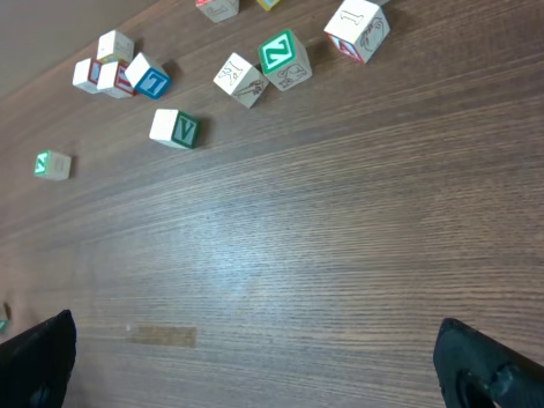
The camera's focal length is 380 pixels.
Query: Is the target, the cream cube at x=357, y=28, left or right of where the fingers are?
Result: Right
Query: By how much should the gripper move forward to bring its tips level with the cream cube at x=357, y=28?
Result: Approx. 21.3 centimeters
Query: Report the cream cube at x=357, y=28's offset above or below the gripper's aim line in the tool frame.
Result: Up: 7.1 centimeters
